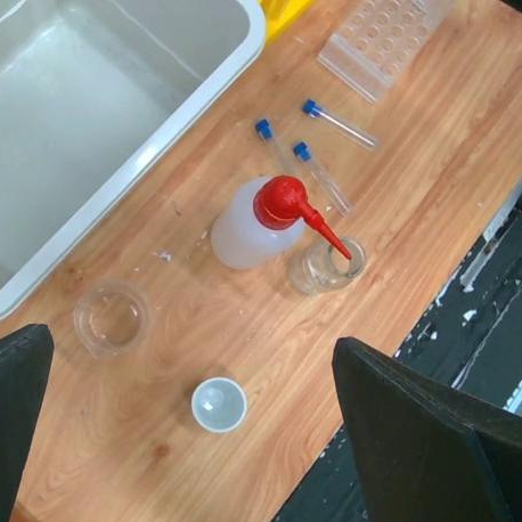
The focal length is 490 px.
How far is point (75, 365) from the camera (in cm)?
42.9
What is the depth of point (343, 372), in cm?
13.8
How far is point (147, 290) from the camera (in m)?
0.446
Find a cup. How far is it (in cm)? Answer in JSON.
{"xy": [219, 404], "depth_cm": 41.5}
